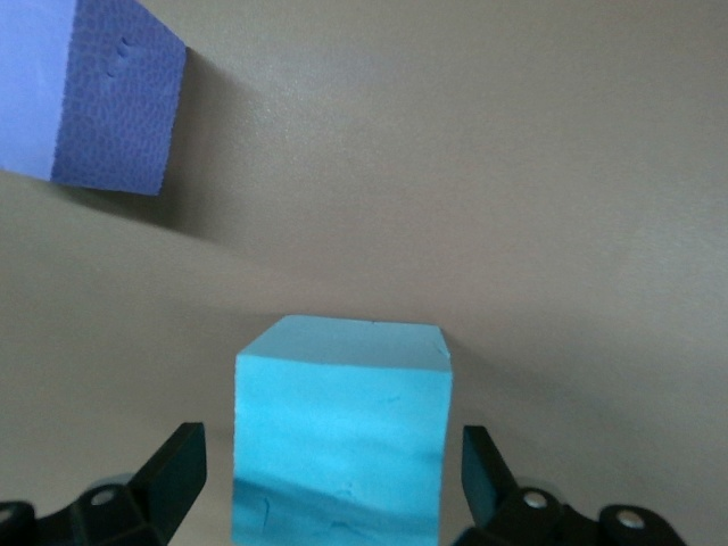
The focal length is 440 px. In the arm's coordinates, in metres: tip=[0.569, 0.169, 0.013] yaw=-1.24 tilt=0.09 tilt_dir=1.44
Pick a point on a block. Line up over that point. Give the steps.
Block: at (342, 400)
Where the gripper would land: (337, 435)
Gap right in the picture ≈ 0.008 m
Gap up in the picture ≈ 0.028 m
Picture right, in the arm's axes = (cos(yaw), sin(yaw)) = (cos(-1.24), sin(-1.24)) = (0.325, -0.946)
Picture up, in the arm's axes = (-sin(yaw), cos(yaw)) = (0.946, 0.325)
Move = gap right × picture right + gap up × picture up = 0.008 × (0.325, -0.946) + 0.028 × (0.946, 0.325) = (0.029, 0.002) m
Goal = tip + move = (0.569, 0.169) + (0.029, 0.002) = (0.598, 0.171) m
Length of the move = √(0.029² + 0.002²) = 0.029 m
Already lined up (within 0.02 m)? 0.029 ≥ 0.02, so no
